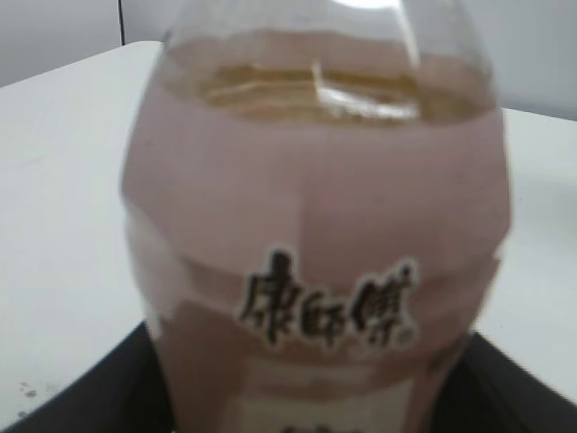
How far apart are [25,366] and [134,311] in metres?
0.060

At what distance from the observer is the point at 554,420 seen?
0.071 m

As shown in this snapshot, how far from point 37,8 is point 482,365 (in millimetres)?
658

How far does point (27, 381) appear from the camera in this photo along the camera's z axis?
0.249 m

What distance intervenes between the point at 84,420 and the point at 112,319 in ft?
0.750

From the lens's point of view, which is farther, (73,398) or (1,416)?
(1,416)

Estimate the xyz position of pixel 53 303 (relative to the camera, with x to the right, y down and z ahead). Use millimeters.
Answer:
(-133, 49, 292)

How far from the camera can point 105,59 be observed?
624 millimetres

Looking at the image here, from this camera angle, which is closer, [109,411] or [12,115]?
[109,411]

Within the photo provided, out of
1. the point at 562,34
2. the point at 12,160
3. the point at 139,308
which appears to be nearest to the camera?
the point at 139,308

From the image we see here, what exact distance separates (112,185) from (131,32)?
1.285ft

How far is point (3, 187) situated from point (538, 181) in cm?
43.2

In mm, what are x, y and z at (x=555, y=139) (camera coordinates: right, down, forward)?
(270, -78, 511)

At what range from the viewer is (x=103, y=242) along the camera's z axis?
340mm

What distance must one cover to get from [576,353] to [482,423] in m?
0.244

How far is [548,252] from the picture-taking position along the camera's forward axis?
0.357 metres

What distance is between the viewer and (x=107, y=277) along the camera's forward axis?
1.030 feet

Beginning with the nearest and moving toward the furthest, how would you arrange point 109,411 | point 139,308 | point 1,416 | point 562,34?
1. point 109,411
2. point 1,416
3. point 139,308
4. point 562,34

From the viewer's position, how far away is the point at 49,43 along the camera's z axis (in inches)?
24.40

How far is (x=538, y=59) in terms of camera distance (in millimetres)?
537

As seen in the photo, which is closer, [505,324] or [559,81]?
[505,324]

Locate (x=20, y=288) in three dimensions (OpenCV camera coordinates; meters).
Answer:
(-0.156, 0.042, 0.300)

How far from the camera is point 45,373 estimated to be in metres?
0.254
